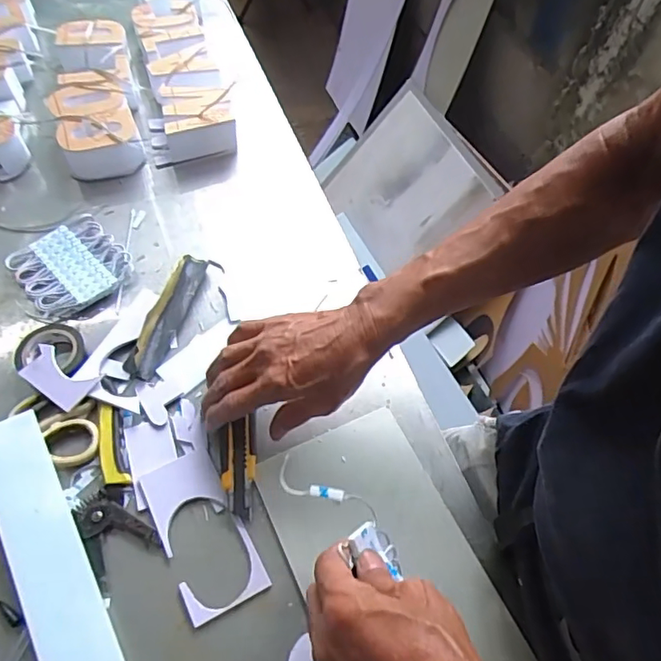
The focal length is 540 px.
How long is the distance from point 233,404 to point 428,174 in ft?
3.669

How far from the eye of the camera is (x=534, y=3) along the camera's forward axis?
1142 millimetres

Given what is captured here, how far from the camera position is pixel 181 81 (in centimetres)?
66.3

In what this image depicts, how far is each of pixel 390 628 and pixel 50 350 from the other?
1.232 feet

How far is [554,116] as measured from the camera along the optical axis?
3.846ft

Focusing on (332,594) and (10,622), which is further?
(10,622)

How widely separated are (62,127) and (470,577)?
621 mm

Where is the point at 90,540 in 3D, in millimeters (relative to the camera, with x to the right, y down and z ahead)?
(-190, 166, 429)

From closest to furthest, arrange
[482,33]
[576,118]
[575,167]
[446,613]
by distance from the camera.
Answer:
[446,613], [575,167], [576,118], [482,33]

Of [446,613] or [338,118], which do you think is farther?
[338,118]

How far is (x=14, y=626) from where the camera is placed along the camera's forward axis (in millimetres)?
402

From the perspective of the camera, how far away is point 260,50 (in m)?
2.136

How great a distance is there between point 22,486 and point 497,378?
1114 mm

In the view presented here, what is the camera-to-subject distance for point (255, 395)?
42.1cm

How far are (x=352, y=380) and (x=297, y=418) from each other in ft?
0.207

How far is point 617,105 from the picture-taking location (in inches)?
40.46

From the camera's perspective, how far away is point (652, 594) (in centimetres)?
24.0

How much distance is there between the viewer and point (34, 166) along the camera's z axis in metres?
0.651

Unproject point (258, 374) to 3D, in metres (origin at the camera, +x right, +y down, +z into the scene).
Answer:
(-0.056, 0.034, 0.426)

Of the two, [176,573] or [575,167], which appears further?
[176,573]

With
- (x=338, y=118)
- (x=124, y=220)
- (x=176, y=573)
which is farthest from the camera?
(x=338, y=118)

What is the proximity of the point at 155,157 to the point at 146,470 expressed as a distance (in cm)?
38.5

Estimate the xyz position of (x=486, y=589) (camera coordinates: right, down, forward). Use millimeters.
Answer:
(122, 204, 426)
